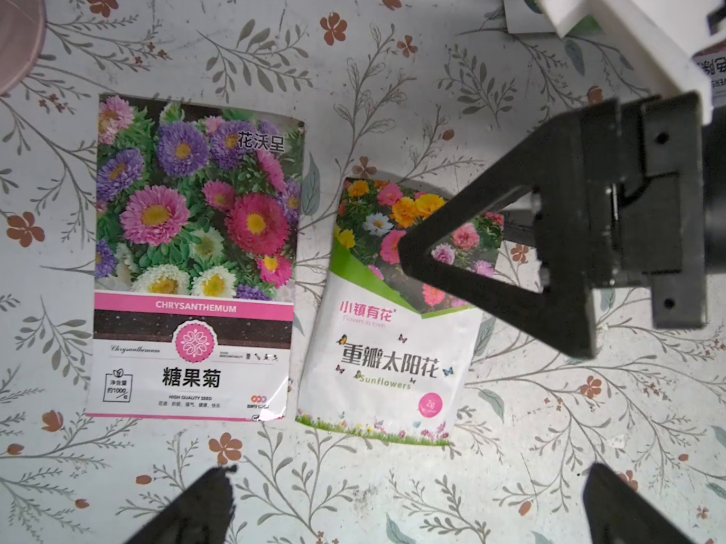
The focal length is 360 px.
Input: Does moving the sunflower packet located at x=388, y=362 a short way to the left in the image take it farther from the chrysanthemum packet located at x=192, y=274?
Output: no
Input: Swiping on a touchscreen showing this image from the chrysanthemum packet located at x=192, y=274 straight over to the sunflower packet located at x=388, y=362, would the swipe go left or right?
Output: right
